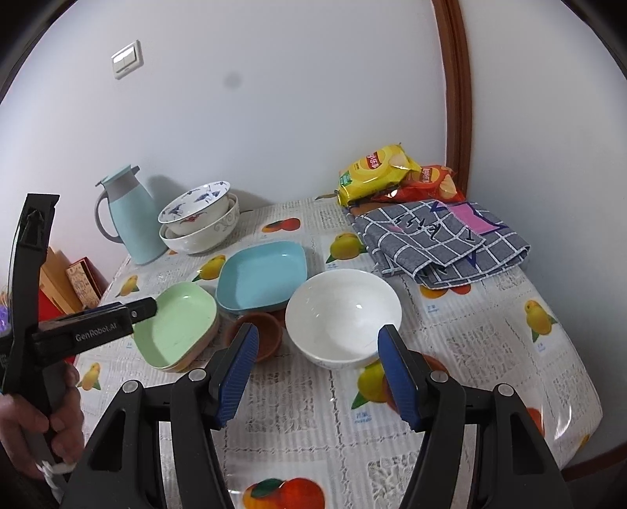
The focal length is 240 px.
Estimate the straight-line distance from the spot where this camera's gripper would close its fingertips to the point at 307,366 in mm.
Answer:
157

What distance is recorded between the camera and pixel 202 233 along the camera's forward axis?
41.5cm

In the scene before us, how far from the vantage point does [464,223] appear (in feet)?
1.173

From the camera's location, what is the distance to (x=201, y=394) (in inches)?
2.48

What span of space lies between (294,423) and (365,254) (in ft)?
0.932

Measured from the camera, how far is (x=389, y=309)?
0.830ft

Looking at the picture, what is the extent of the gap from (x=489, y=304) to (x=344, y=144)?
1.553 feet

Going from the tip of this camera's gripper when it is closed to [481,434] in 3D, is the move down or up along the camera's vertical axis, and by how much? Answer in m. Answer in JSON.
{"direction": "down", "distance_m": 0.016}

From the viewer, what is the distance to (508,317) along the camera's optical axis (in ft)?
0.816

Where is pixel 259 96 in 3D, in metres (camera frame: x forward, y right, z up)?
(0.435, -0.135, 0.387)

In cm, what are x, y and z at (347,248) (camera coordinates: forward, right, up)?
(41.1, 5.0, 3.1)

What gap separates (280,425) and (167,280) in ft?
1.213

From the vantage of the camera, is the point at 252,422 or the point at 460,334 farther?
the point at 460,334

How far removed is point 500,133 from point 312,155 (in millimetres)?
467

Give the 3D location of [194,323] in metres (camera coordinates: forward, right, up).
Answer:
(0.320, -0.185, -0.085)

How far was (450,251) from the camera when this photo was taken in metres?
0.325

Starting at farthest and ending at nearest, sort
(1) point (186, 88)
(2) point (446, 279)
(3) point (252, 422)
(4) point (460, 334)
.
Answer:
(1) point (186, 88) > (2) point (446, 279) > (4) point (460, 334) > (3) point (252, 422)

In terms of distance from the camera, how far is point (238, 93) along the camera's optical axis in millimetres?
422

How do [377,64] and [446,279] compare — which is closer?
[446,279]

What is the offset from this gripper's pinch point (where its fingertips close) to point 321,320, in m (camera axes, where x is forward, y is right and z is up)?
(0.167, 0.003, -0.030)

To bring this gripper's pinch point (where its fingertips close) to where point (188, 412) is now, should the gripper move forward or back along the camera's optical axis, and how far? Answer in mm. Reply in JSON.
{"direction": "back", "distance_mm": 76}

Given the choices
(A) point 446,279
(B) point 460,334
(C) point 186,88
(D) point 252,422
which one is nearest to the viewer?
(D) point 252,422

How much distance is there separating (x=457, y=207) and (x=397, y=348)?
400mm

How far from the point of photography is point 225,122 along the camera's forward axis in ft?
1.512

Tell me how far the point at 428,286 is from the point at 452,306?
0.049m

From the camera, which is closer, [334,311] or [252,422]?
[252,422]

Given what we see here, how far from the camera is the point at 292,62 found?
39.3cm
